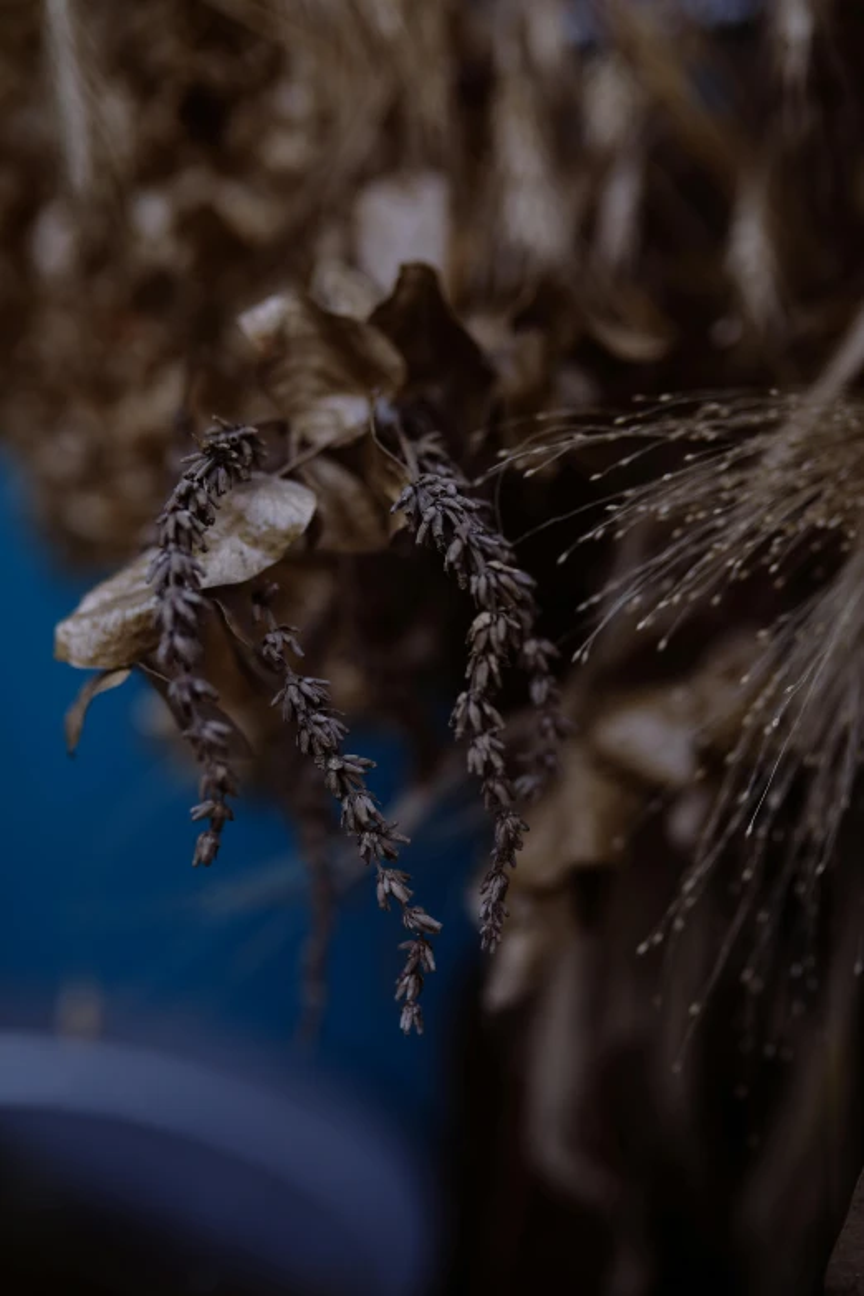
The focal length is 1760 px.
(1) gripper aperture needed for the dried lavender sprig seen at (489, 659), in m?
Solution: 0.014
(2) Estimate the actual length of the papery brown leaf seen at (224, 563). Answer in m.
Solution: 0.052
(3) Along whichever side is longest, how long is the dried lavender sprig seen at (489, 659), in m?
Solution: 0.081
